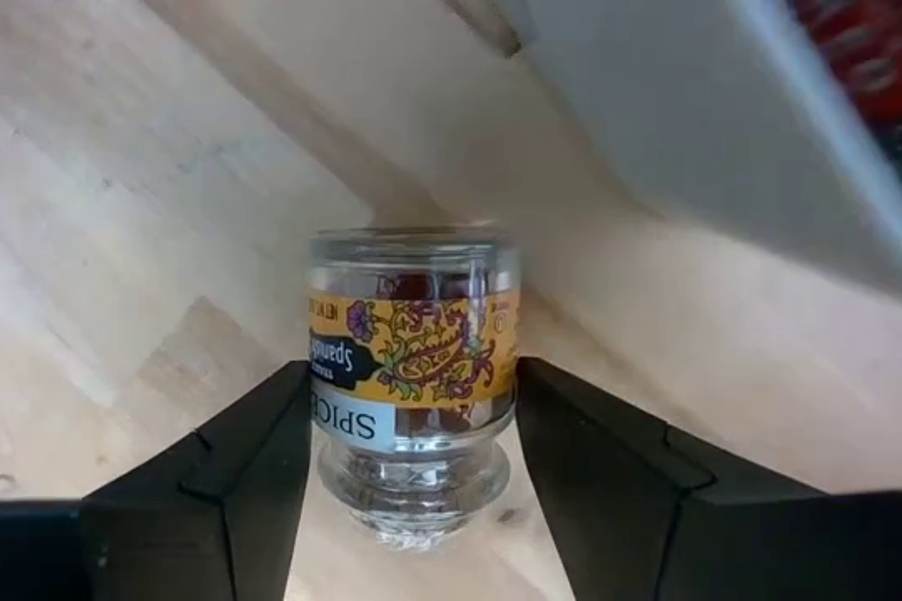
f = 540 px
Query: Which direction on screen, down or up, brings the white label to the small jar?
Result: Up
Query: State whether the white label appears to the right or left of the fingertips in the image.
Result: Left
